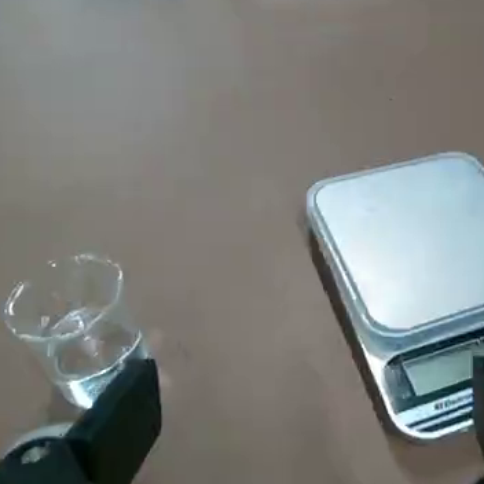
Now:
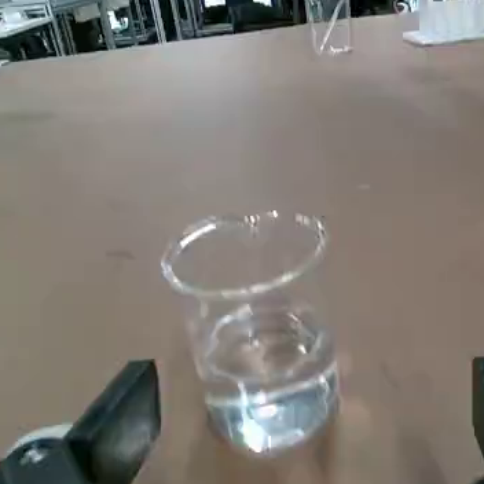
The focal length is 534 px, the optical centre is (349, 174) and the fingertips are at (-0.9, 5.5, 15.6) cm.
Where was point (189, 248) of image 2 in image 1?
[21, 295]
